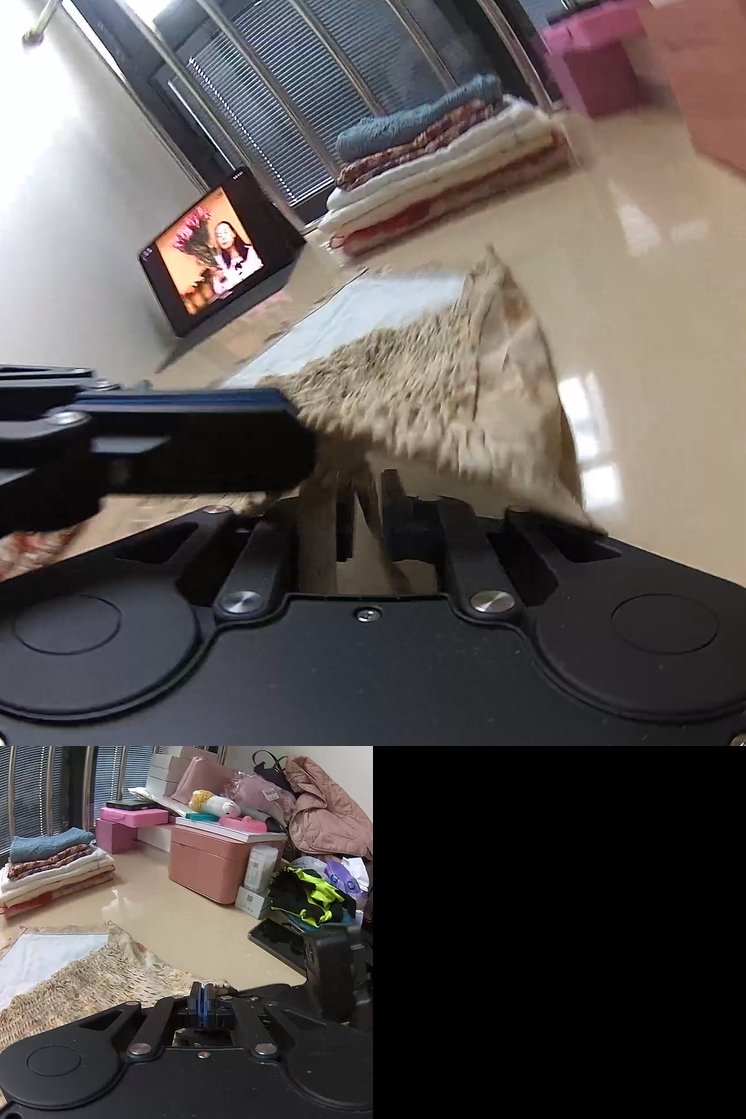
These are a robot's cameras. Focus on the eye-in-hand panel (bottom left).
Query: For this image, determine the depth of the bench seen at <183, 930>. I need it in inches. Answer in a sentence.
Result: From where the picture was taken, the bench seen at <183, 930> is about 14.1 in away.
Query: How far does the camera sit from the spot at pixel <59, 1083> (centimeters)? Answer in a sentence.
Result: The spot at pixel <59, 1083> is at a depth of 3.8 cm.
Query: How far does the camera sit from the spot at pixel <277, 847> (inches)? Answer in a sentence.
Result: From where the picture was taken, the spot at pixel <277, 847> is about 17.3 in away.
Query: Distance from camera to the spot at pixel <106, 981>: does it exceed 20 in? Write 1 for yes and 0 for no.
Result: 0
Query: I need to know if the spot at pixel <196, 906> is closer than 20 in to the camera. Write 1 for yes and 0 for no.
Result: 1
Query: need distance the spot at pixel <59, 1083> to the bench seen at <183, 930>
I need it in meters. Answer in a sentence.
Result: The segment joining the spot at pixel <59, 1083> and the bench seen at <183, 930> has a length of 0.324 m.
